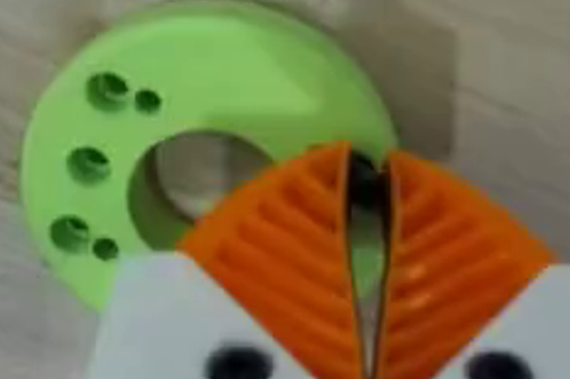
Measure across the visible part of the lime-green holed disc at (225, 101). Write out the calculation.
Actual size ≈ 8.3 cm
Edge pixels: (22, 211), (336, 42)
Size in the image = √((336 - 22)² + (211 - 42)²) = 357 px
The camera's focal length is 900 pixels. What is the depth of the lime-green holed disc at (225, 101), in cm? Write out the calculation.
Depth = focal length × actual size / size in the image = 900 × 8.3 / 357 = 20.9 cm
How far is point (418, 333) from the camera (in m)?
0.149
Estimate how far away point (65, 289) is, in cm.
24.3
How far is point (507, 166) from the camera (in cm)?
22.4
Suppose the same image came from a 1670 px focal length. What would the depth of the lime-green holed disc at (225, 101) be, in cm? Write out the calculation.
Depth = focal length × actual size / size in the image = 1670 × 8.3 / 357 = 38.8 cm
